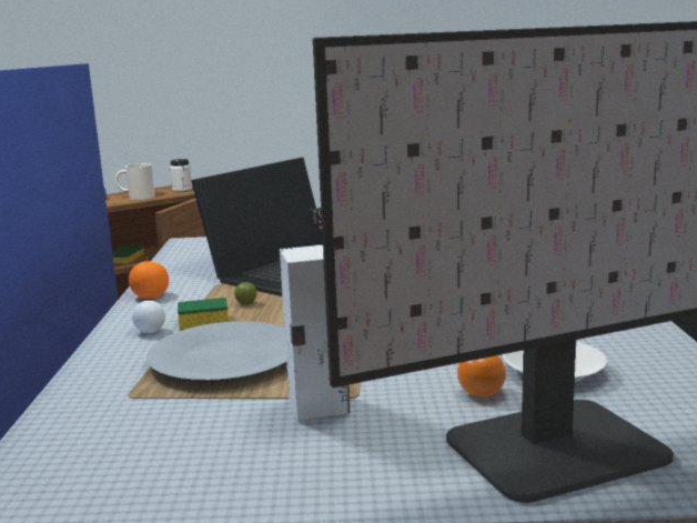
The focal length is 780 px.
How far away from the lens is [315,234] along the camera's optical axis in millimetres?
1352

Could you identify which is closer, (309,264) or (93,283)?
(309,264)

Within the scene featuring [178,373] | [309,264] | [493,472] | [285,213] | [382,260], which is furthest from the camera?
[285,213]

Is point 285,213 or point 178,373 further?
point 285,213

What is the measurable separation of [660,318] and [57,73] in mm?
1359

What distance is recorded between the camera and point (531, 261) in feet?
2.773

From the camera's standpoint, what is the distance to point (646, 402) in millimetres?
1036

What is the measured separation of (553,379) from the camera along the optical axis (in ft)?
2.980

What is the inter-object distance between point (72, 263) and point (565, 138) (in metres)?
1.266

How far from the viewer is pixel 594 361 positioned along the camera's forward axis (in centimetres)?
113.3

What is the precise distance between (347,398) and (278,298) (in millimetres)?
521

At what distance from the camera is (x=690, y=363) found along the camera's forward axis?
1151mm

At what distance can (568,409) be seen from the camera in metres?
0.928

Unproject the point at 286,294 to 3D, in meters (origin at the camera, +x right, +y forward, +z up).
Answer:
(-0.079, 0.995, -0.042)

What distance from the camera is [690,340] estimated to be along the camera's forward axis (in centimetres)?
123.6

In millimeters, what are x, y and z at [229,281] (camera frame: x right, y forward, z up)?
(-246, 1608, -41)

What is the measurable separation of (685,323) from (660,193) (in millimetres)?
1166
